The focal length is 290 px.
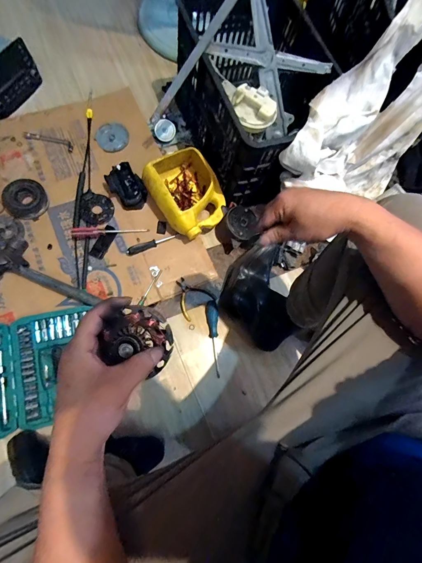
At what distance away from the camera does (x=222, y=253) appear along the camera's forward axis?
2.812 ft

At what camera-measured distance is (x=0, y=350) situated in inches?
26.26

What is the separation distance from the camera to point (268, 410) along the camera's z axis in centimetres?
38.8

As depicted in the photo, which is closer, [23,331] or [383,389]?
[383,389]

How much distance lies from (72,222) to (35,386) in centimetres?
43.0

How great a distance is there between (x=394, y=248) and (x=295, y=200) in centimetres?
12.5

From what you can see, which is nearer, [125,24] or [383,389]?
[383,389]

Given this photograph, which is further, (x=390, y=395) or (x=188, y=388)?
(x=188, y=388)

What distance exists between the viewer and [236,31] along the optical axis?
0.868 metres

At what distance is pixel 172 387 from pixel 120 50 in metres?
1.154

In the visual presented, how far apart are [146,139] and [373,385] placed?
896 millimetres

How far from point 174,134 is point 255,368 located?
29.92 inches

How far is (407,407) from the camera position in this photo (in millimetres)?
385

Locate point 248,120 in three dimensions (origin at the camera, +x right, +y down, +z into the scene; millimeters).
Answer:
(91, -389, 694)

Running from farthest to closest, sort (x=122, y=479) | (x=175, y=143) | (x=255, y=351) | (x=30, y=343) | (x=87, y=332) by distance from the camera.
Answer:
(x=175, y=143), (x=255, y=351), (x=30, y=343), (x=122, y=479), (x=87, y=332)

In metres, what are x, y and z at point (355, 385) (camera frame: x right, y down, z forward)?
(0.193, 0.139, 0.385)

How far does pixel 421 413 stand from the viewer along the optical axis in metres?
0.388

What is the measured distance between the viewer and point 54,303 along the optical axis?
73.3cm

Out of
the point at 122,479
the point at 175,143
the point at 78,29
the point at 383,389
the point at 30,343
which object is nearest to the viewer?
the point at 383,389

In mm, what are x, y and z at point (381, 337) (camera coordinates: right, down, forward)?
(234, 77, 393)

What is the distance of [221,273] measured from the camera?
0.834 meters

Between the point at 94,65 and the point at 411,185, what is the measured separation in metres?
1.199

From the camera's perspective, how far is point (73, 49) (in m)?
1.006
